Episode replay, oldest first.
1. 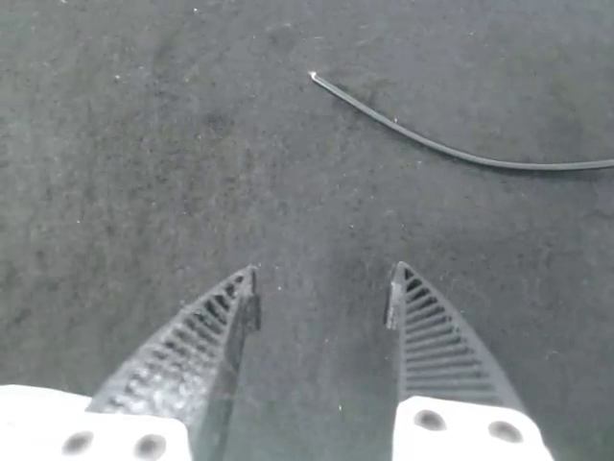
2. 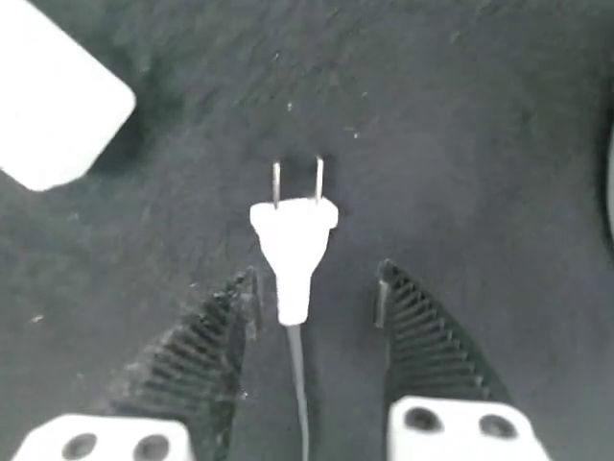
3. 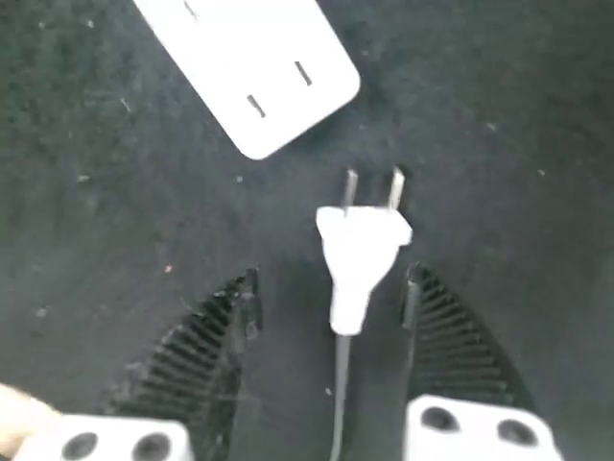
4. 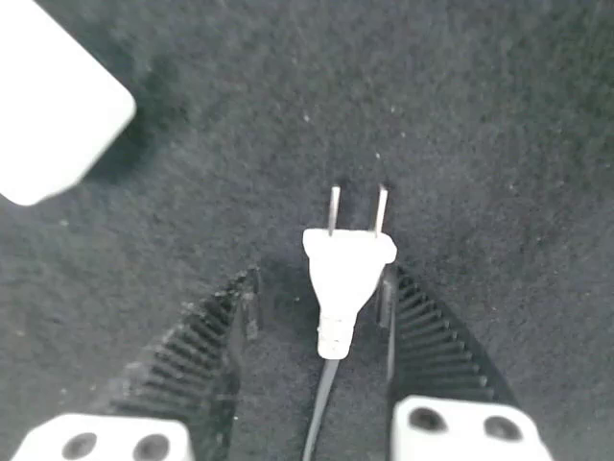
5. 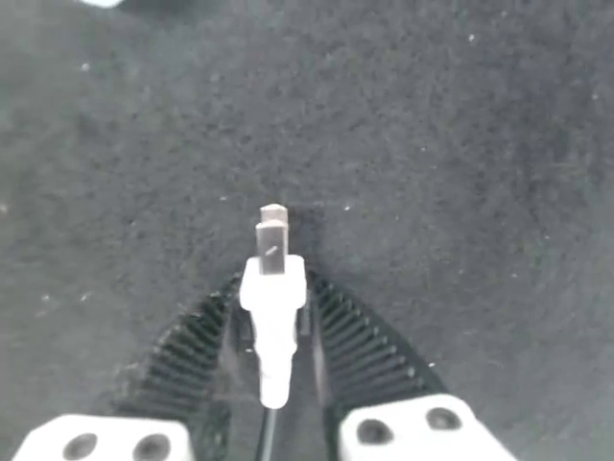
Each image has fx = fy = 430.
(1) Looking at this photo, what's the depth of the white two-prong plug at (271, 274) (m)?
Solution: ~0.104 metres
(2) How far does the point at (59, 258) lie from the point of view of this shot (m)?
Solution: ~0.105 metres
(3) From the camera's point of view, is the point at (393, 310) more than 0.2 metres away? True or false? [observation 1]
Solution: false
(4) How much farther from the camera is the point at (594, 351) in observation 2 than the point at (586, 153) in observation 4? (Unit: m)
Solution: 0.054 metres
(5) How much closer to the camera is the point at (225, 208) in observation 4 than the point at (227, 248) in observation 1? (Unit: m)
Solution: 0.057 metres
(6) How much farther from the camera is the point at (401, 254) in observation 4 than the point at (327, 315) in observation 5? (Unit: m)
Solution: 0.023 metres
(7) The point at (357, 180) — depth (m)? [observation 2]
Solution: ~0.133 metres
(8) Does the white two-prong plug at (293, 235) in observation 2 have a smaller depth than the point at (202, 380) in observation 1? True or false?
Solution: false
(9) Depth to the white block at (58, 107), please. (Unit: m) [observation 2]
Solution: ~0.100 metres
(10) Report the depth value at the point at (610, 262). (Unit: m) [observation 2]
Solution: ~0.160 metres
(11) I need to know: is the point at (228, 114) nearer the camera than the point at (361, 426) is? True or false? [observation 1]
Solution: false
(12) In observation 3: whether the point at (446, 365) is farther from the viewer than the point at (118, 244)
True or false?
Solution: false
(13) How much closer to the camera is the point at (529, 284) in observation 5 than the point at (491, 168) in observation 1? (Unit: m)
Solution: 0.041 metres
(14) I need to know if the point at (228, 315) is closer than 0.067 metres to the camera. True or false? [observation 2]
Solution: false
